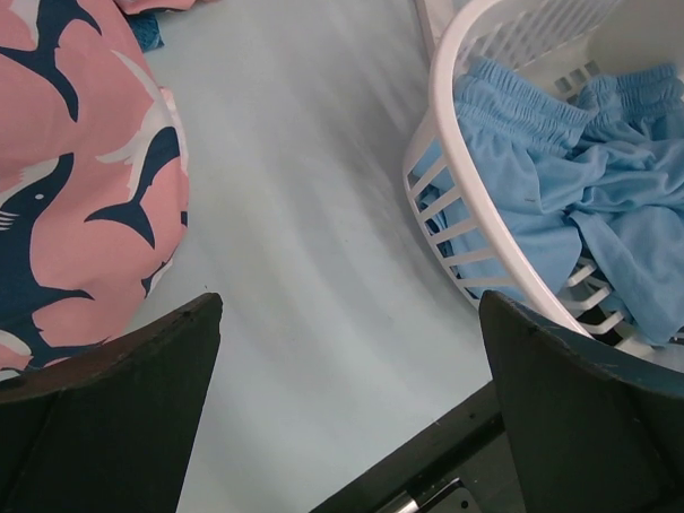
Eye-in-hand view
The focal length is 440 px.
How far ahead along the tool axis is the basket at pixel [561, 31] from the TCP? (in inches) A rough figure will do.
13 in
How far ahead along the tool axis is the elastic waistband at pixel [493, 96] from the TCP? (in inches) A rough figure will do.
8 in
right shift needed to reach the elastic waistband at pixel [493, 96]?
yep
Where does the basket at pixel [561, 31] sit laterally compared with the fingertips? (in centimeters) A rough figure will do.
19 cm right
